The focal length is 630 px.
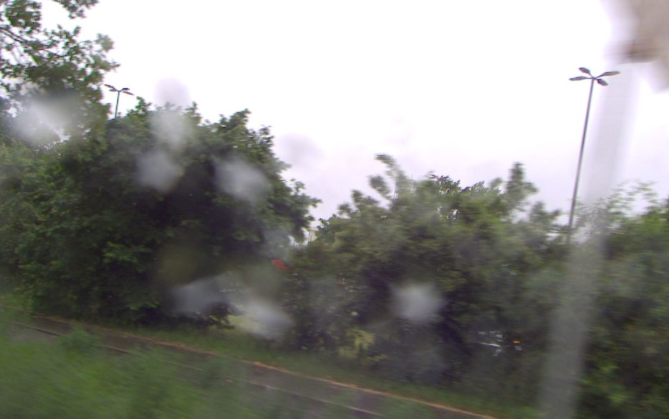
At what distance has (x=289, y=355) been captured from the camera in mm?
12121

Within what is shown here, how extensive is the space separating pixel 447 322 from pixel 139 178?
22.1 feet

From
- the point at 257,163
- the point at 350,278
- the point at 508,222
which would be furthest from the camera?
the point at 257,163

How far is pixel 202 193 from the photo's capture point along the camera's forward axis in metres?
16.1

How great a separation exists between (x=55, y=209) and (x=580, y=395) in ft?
55.1

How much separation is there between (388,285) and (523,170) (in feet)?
10.1

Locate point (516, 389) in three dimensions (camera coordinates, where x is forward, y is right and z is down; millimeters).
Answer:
(10048, 2997, 2829)

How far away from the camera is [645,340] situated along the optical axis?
8.74 meters

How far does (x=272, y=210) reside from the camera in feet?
53.3

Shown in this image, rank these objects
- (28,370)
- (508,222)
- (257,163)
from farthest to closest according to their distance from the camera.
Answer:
(257,163) → (508,222) → (28,370)

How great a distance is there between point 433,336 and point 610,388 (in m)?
3.20

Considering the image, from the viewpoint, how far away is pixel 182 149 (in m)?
13.2

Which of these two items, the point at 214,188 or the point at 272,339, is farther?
the point at 214,188

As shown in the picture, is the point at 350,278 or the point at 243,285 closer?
the point at 350,278

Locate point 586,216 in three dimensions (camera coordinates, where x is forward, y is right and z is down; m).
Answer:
(10.65, 4.24, 0.12)

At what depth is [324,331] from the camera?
42.8ft

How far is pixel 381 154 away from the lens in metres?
11.8

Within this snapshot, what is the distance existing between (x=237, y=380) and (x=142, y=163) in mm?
7350

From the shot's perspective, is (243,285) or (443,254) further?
(243,285)

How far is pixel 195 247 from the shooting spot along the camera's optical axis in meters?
13.6

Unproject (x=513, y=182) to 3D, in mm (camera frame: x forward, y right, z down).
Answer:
(11202, 3142, -444)

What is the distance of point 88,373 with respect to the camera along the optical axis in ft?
22.2

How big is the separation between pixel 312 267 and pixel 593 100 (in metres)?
11.3
